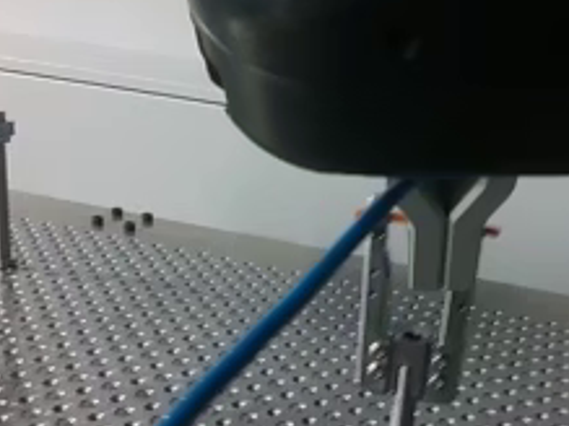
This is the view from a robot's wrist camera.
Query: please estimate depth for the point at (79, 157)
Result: roughly 129.3 centimeters
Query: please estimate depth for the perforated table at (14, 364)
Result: roughly 46.2 centimeters
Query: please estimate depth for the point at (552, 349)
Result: roughly 51.5 centimeters
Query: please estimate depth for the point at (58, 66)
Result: roughly 128.4 centimeters
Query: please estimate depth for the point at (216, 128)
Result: roughly 119.4 centimeters
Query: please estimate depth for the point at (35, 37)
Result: roughly 152.9 centimeters
